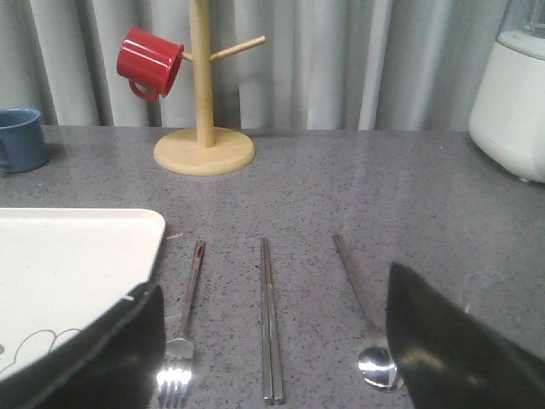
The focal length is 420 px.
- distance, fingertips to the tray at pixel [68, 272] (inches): 13.5
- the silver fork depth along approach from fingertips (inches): 7.7
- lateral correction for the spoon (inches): 3.0 to the right
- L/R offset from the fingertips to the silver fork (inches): 3.0 to the left
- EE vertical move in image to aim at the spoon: down
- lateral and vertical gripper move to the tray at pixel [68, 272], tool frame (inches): 7.6 to the left, then 5.4 down
